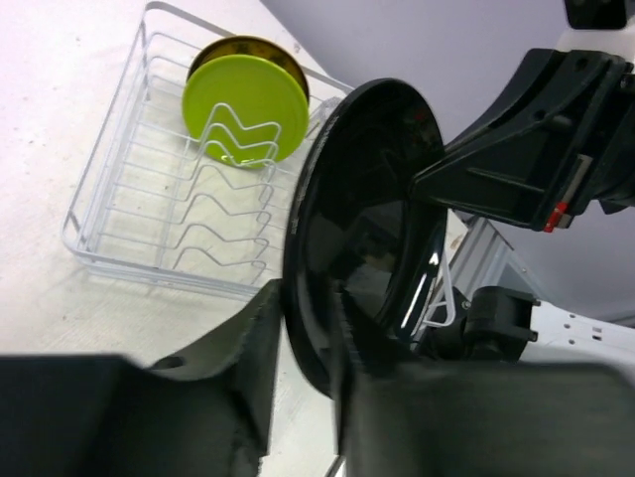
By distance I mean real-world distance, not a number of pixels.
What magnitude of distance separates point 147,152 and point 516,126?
0.415 meters

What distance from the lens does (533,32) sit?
532 mm

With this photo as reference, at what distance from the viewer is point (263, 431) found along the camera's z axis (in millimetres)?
109

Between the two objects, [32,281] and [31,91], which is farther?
[31,91]

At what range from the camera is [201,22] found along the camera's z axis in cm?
43.8

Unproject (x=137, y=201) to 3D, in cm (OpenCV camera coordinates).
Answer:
(-21.4, -4.6, 44.1)

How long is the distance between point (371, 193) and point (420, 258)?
0.053 metres

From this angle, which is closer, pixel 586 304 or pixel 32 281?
pixel 32 281

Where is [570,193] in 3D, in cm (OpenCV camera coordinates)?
(14.3, -2.8, 22.3)

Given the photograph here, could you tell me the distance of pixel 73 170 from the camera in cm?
42.0

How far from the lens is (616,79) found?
199 mm

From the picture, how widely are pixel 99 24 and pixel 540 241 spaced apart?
2.554 ft

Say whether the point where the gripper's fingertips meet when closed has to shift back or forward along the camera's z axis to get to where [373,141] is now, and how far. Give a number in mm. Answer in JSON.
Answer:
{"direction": "forward", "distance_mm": 44}

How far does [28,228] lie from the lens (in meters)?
0.378

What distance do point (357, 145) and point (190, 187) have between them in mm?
342

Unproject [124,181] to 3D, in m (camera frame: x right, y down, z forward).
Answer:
(-0.230, -0.069, 0.443)

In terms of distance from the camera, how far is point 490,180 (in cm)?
22.6

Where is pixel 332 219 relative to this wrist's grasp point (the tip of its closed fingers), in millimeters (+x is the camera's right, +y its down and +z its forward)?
(12, -35, 36)

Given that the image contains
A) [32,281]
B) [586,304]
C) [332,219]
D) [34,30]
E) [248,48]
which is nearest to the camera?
[332,219]

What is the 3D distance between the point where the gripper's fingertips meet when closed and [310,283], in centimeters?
2.1

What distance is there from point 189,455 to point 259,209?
471 mm

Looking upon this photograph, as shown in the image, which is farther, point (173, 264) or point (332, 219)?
point (173, 264)

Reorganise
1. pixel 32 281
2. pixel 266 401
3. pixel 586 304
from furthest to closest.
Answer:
pixel 586 304 > pixel 32 281 > pixel 266 401

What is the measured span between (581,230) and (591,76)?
54.6cm

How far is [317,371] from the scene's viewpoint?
15.7 cm

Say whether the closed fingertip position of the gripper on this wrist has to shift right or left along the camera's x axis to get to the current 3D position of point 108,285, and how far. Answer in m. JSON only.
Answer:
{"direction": "left", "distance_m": 0.212}

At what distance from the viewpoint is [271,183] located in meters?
0.541
